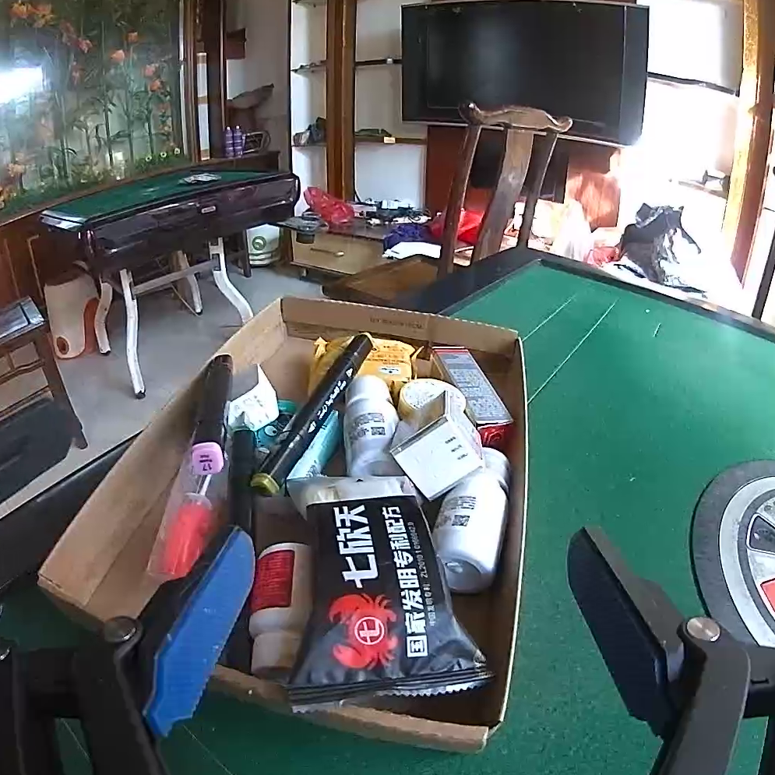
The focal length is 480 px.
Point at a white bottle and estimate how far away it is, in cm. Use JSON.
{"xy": [469, 526], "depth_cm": 20.6}
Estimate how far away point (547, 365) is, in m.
0.41
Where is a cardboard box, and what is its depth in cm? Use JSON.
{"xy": [93, 572], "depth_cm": 19.1}
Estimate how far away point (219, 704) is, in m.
0.16
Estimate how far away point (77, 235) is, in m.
1.13
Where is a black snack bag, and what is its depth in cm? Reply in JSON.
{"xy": [382, 628], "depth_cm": 15.2}
